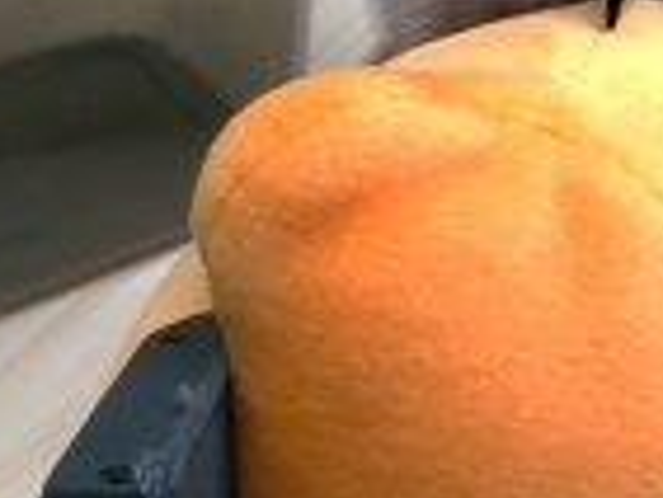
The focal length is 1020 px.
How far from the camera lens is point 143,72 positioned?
24.1cm

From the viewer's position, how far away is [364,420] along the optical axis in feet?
0.254

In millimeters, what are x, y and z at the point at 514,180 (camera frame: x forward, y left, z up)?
(76, -14, 5)

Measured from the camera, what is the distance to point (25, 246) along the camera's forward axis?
0.254 m

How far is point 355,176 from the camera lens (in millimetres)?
78

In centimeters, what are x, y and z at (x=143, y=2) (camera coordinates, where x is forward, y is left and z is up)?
(23.0, 4.0, 5.3)

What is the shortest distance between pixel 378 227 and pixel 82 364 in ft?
0.607

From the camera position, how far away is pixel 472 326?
0.246ft

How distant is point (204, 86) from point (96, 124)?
1.10 inches

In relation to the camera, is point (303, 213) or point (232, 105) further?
point (232, 105)

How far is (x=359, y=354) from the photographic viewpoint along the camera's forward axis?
0.253 ft

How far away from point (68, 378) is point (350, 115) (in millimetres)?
183

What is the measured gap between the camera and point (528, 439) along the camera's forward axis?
0.241 ft

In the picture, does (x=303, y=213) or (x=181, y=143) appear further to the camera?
(x=181, y=143)

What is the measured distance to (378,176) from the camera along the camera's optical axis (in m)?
0.078

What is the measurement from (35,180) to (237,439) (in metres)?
0.172

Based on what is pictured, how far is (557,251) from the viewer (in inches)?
2.95

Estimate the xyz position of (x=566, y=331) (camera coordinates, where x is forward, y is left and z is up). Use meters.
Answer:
(0.074, -0.017, -0.006)

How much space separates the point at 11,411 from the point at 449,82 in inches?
7.27

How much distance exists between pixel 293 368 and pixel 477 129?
0.92 inches
